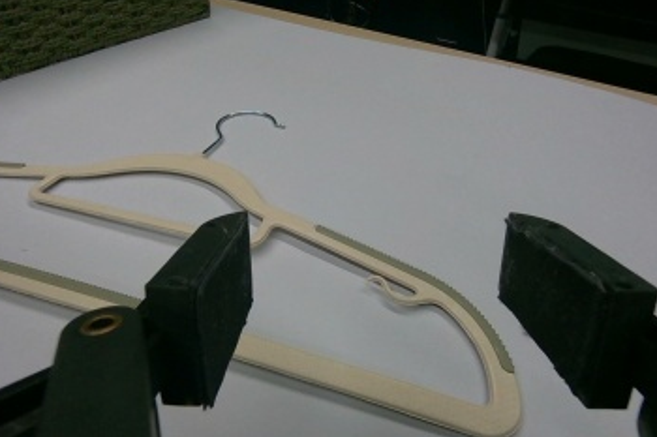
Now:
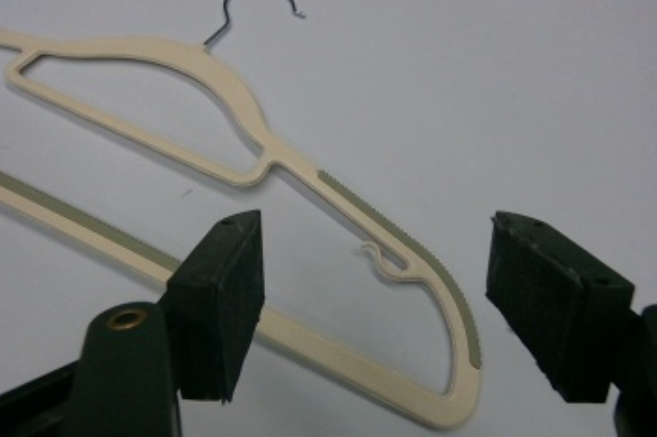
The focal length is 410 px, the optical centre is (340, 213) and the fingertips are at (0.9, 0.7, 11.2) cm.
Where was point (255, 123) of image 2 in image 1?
[253, 199]
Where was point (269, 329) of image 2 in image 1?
[282, 361]
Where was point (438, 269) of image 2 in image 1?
[446, 290]
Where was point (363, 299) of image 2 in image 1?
[378, 327]
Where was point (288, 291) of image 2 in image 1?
[302, 330]
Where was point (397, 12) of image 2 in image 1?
[362, 116]
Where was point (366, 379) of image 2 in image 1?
[398, 400]
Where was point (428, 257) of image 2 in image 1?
[434, 282]
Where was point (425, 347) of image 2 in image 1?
[452, 363]
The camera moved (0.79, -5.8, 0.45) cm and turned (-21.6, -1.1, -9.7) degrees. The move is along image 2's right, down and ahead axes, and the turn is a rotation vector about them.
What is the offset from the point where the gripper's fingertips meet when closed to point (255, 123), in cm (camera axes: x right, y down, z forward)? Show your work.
In image 1: (253, 199)
Lens distortion: small
Corrected for the turn = (253, 199) rotated by (21.6, 1.1, 9.7) degrees = (271, 19)
Shift in y = 19 - 123 = -104 px
Pixels from centre = 19 - 213 = -194 px
Depth = (focal length * move down - pixels from centre * move ahead) / shift = (410 * (-5.8) - (-194) * 0.45) / (-104) = (-2378 - (-87.3)) / (-104) = -2290.7 / (-104) = 22.0 cm
Right of the camera = (x - centre x) * depth / focal length = (255 - 340) * 22.0 / 410 = -4.6 cm
Down from the camera = (y - centre y) * depth / focal length = (123 - 213) * 22.0 / 410 = -4.8 cm
Offset = (right, down, depth) - fingertips = (-4.6, -4.8, 22.0) - (0.9, 0.7, 11.2) = (-5.5, -5.5, 10.8) cm
Between the fingers? no
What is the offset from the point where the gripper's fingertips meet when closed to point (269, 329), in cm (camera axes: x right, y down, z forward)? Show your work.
In image 1: (282, 361)
Lens distortion: small
Corrected for the turn = (282, 361) rotated by (21.6, 1.1, 9.7) degrees = (283, 191)
Shift in y = 191 - 329 = -138 px
Pixels from centre = 191 - 213 = -22 px
Depth = (focal length * move down - pixels from centre * move ahead) / shift = (410 * (-5.8) - (-22) * 0.45) / (-138) = (-2378 - (-9.9)) / (-138) = -2368.1 / (-138) = 17.2 cm
Right of the camera = (x - centre x) * depth / focal length = (269 - 340) * 17.2 / 410 = -3.0 cm
Down from the camera = (y - centre y) * depth / focal length = (329 - 213) * 17.2 / 410 = 4.9 cm
Offset = (right, down, depth) - fingertips = (-3.0, 4.9, 17.2) - (0.9, 0.7, 11.2) = (-3.9, 4.2, 6.0) cm
Between the fingers? no
